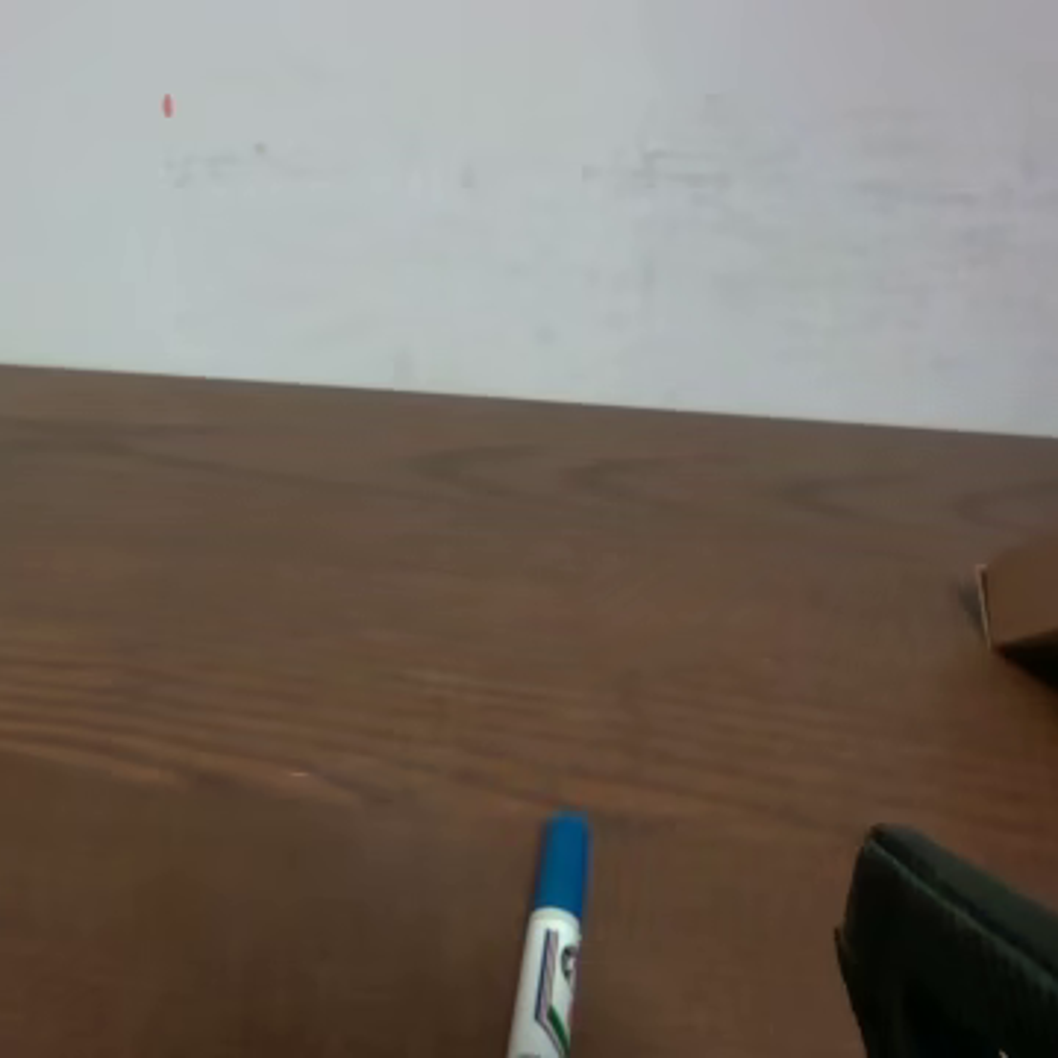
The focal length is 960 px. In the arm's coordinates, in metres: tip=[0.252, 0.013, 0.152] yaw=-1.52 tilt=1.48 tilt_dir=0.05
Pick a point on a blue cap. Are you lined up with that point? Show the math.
Blue cap: at (565, 833)
Going straight down, the gripper lands: below the image
Error right in the image: about 0.059 m
Error up in the image: about 0.148 m
Image right, in the arm's axes = (cos(yaw), sin(yaw)) = (cos(-1.52), sin(-1.52)) = (0.051, -0.999)
Image up, in the arm's axes = (-sin(yaw), cos(yaw)) = (0.999, 0.051)
Move = error right * image right + error up * image up = 0.059 * (0.051, -0.999) + 0.148 * (0.999, 0.051) = (0.151, -0.051) m
Target = tip + move = (0.252, 0.013) + (0.151, -0.051) = (0.403, -0.038) m
Length of the move = sqrt(0.151^2 + (-0.051)^2) = 0.159 m
Lined up (within 0.02 m)? 0.159 >= 0.02, so no
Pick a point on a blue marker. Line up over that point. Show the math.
Blue marker: at (553, 930)
Going straight down, the gripper lands: below the image
Error right in the image: about 0.048 m
Error up in the image: about 0.107 m
Image right, in the arm's axes = (cos(yaw), sin(yaw)) = (cos(-1.52), sin(-1.52)) = (0.051, -0.999)
Image up, in the arm's axes = (-sin(yaw), cos(yaw)) = (0.999, 0.051)
Move = error right * image right + error up * image up = 0.048 * (0.051, -0.999) + 0.107 * (0.999, 0.051) = (0.109, -0.042) m
Target = tip + move = (0.252, 0.013) + (0.109, -0.042) = (0.361, -0.029) m
Length of the move = sqrt(0.109^2 + (-0.042)^2) = 0.117 m
Lined up before moving (within 0.02 m)? 0.117 >= 0.02, so no
